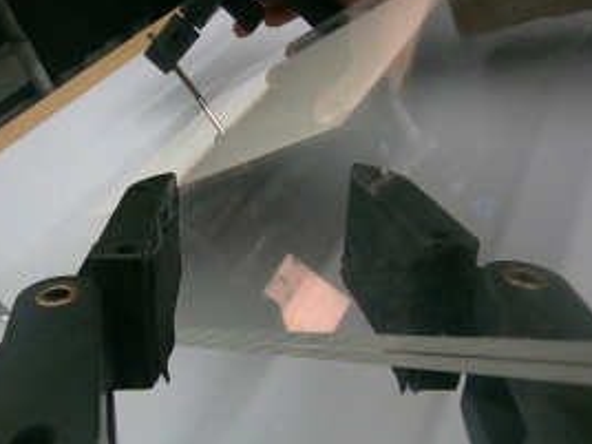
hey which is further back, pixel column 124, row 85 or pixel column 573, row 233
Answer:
pixel column 124, row 85
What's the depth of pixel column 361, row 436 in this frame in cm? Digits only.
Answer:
17.9
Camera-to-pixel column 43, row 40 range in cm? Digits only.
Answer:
200.6
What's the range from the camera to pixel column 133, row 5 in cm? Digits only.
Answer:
238.3
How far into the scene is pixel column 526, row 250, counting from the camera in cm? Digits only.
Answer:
23.3
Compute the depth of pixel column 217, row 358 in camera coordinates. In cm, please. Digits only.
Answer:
21.3
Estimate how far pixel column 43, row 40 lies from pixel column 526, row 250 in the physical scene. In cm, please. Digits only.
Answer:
229.8
